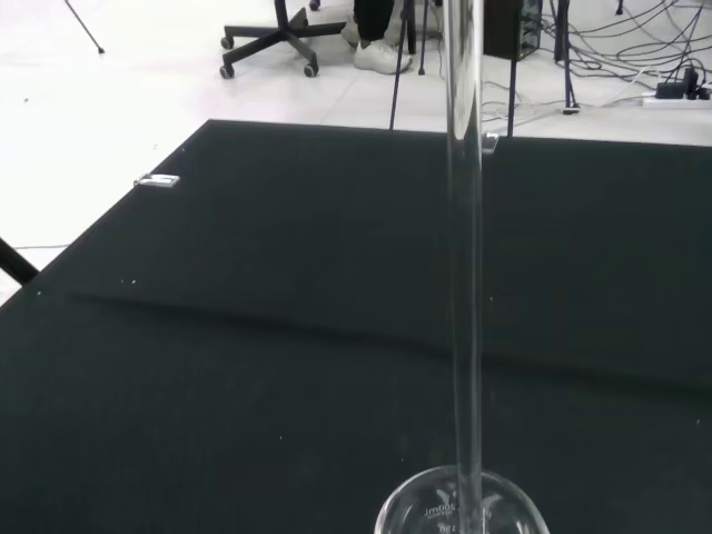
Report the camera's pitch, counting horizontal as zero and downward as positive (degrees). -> 37
